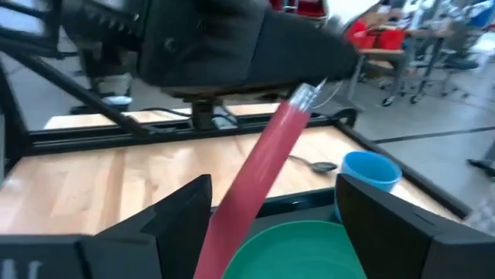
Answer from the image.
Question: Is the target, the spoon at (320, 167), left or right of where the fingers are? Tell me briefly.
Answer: Easy: right.

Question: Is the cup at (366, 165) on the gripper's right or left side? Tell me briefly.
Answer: From what I can see, right.

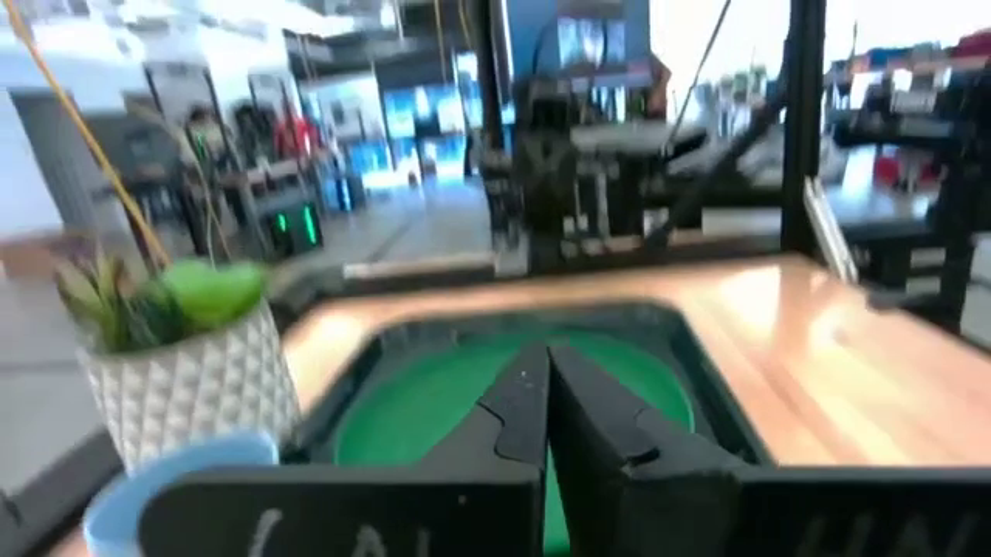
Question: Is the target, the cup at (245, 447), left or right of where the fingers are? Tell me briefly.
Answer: Easy: left.

